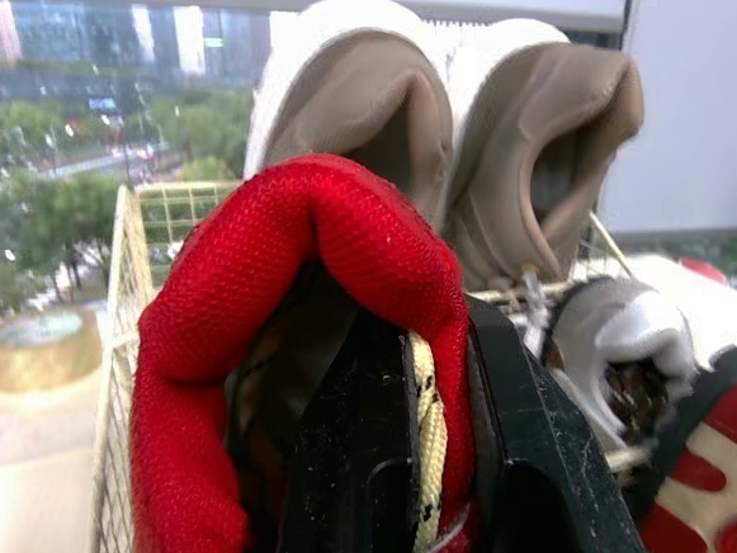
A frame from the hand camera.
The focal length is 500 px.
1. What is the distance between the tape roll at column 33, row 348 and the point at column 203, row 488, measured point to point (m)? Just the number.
0.493
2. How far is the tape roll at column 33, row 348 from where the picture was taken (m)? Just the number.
0.462
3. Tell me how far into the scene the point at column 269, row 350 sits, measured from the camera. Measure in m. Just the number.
0.078
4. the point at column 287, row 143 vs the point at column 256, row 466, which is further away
point at column 287, row 143
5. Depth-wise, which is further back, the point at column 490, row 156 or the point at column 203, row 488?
point at column 490, row 156
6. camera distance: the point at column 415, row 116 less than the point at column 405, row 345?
No.
